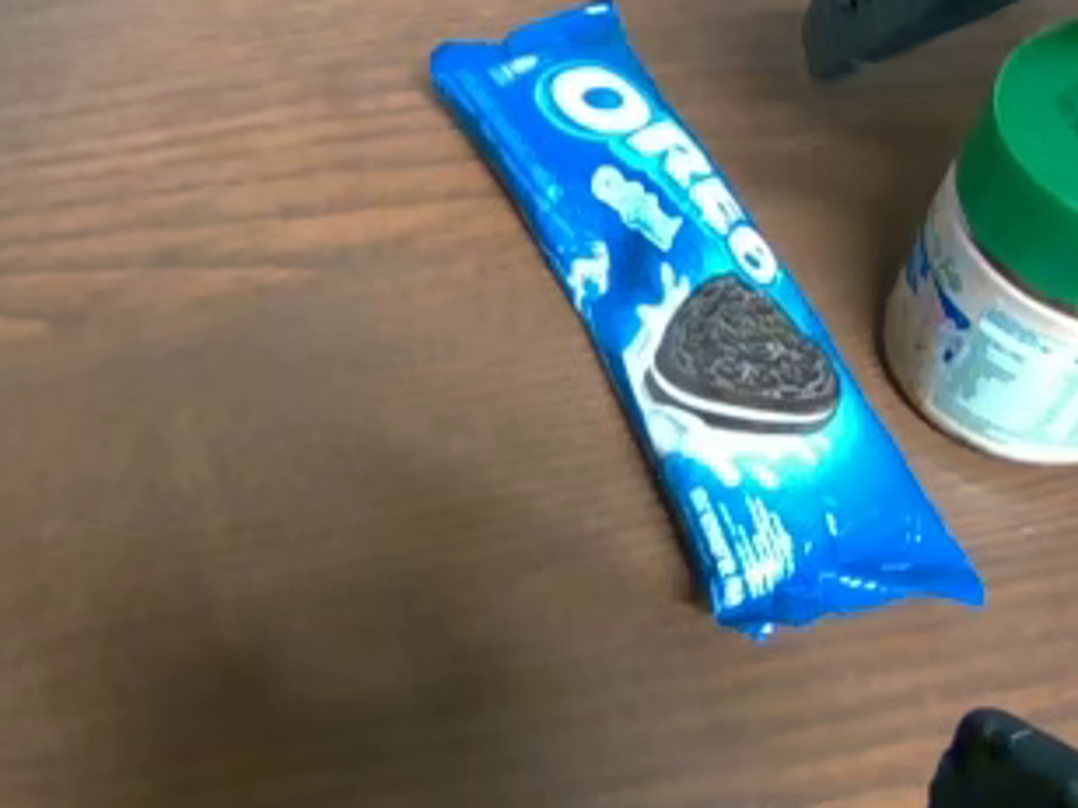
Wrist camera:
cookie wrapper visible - Yes.
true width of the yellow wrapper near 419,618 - No yellow wrapper in view.
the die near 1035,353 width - Not in this picture.
